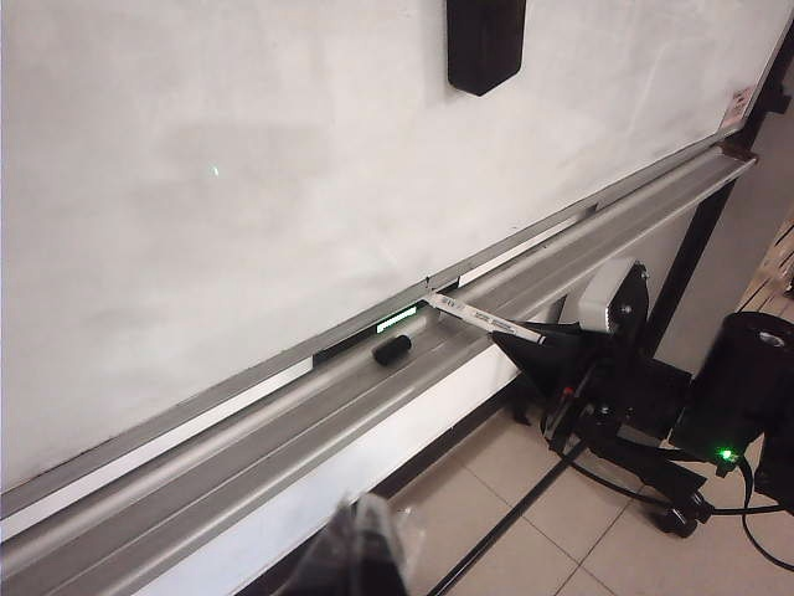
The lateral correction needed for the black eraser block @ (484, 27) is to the right.
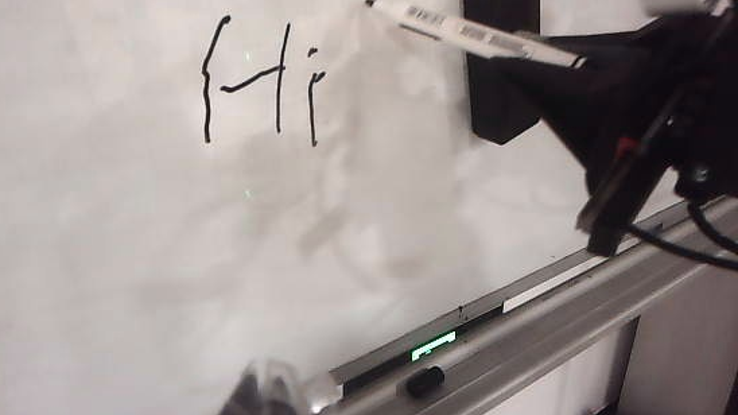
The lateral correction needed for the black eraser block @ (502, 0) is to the right.
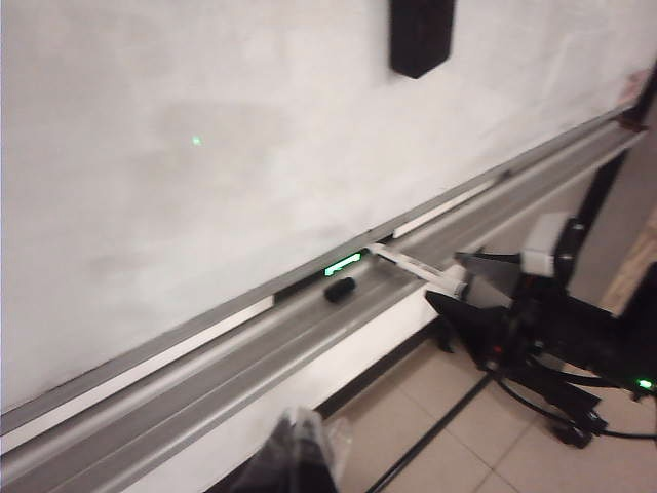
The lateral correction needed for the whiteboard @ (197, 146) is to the left.
